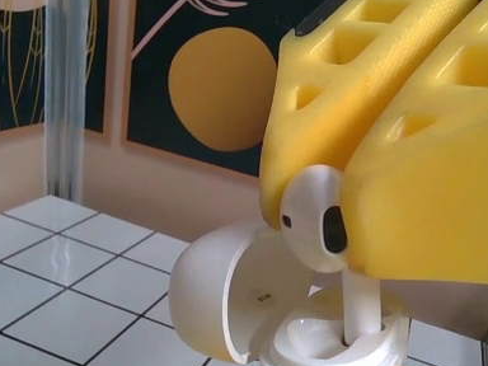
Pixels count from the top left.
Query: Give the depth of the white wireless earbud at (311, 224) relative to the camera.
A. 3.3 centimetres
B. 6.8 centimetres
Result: B.
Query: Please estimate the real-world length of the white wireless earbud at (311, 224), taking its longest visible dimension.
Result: 1.4 centimetres.
